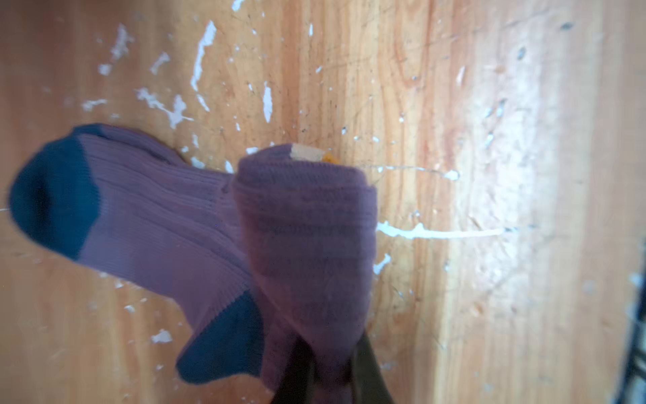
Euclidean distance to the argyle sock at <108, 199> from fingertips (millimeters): 151
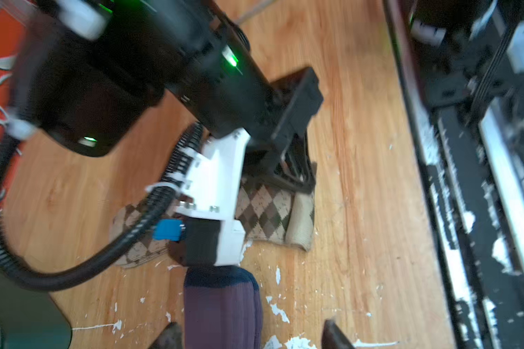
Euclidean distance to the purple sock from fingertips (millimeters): 156
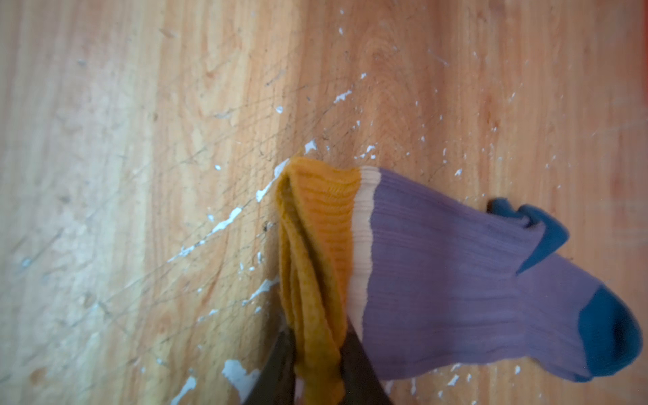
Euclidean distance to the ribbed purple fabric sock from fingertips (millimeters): 84
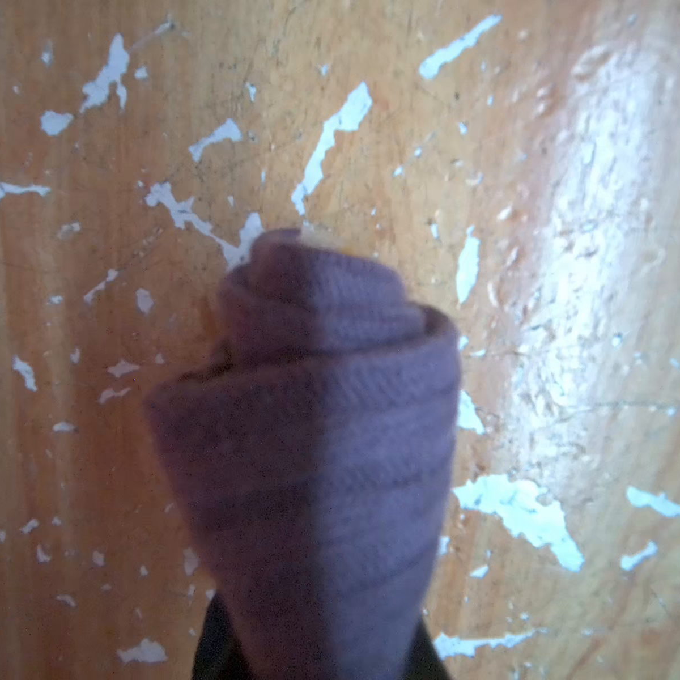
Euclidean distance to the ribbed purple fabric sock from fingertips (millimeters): 39
